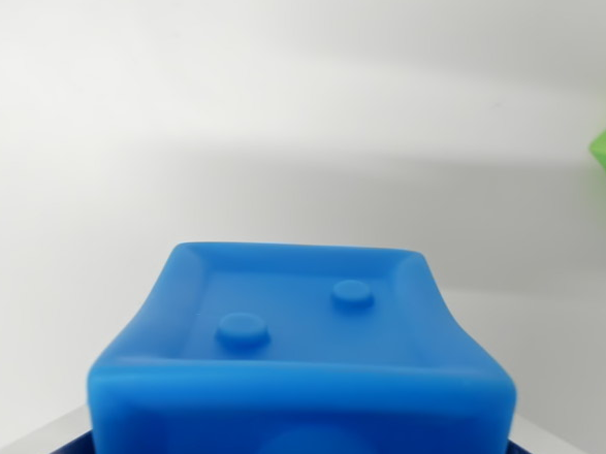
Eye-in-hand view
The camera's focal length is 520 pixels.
1. what depth is the spot at (451, 39) at
[A] 9.9 centimeters [B] 20.5 centimeters [C] 4.8 centimeters
[B]
2. Say how far the spot at (116, 185) is from the spot at (433, 226).
[A] 24.4 centimeters [B] 13.6 centimeters
[B]
3. At what distance from the camera does the spot at (569, 310) appear?
[A] 14.6 centimeters [B] 60.6 centimeters [C] 23.5 centimeters [D] 37.7 centimeters
[C]
4. Tell me how far into the scene the spot at (280, 219) sits, measured from the camera.
[A] 43.8 centimeters [B] 85.4 centimeters [C] 166.4 centimeters [D] 22.5 centimeters
[D]
5. Report the depth value at the spot at (240, 186).
[A] 135.9 centimeters [B] 40.5 centimeters [C] 22.1 centimeters [D] 74.2 centimeters
[C]
6. depth from camera for the spot at (99, 301)
[A] 23.6 centimeters [B] 42.2 centimeters [C] 75.5 centimeters
[A]
7. Estimate depth: the spot at (116, 185).
[A] 13.6 centimeters [B] 8.3 centimeters [C] 36.2 centimeters [D] 22.2 centimeters
[D]
8. Please compute the straight-line distance between the spot at (280, 219) and the spot at (240, 186).
[A] 0.5 centimeters [B] 2.2 centimeters [C] 1.1 centimeters [D] 4.4 centimeters
[B]
